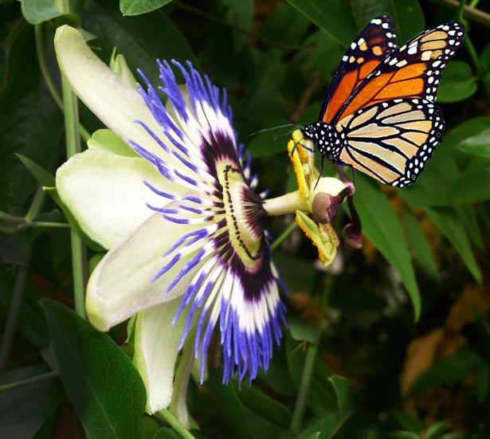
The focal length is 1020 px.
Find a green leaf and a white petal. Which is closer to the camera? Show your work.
Green leaf: pixel (386, 234), depth ≈ 29.0 cm
White petal: pixel (105, 91), depth ≈ 23.6 cm
Depths: 23.6 < 29.0
Answer: white petal
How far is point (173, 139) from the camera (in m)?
0.237
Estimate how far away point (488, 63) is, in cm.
31.2
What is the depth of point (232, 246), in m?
0.250
